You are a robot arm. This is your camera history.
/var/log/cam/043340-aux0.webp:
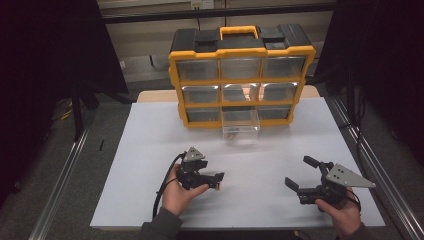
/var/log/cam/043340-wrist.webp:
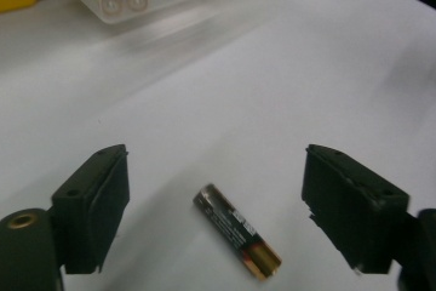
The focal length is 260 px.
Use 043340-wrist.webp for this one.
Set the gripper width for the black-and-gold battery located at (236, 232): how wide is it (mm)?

roughly 13mm

